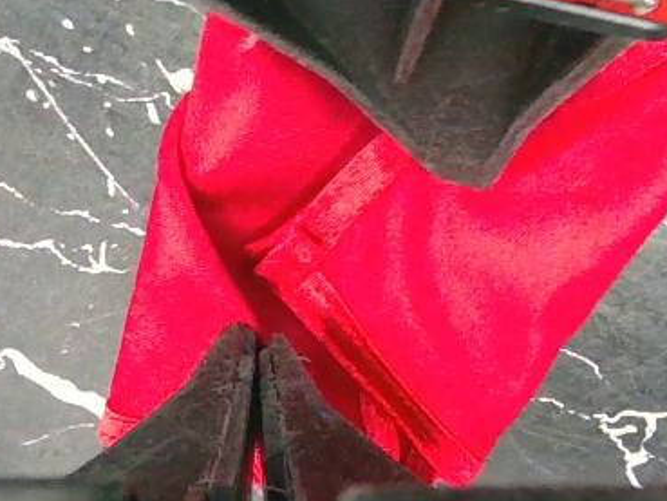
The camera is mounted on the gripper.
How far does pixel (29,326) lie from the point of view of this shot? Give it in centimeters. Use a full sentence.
Along the camera's viewing axis, pixel (29,326) is 20.2 cm out.
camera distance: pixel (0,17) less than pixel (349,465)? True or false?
False
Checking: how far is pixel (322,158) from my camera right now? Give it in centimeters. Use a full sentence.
The photo places pixel (322,158) at a depth of 16.4 cm.
